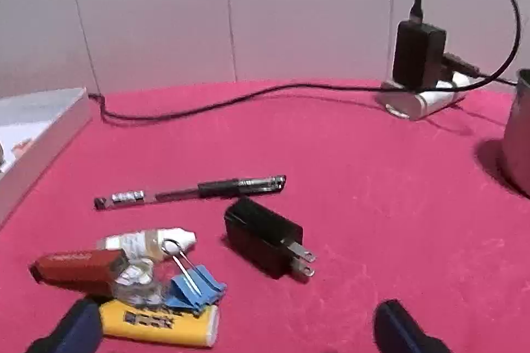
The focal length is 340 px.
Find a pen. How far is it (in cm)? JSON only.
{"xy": [186, 191], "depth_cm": 24.4}
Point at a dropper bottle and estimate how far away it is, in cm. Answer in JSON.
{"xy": [148, 243], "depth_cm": 19.4}
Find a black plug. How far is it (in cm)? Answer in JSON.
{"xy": [266, 237], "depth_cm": 17.7}
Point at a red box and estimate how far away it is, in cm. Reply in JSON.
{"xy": [82, 267], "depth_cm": 16.9}
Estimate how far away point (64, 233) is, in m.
0.23
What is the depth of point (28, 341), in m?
0.16
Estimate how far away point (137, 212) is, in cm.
24.3
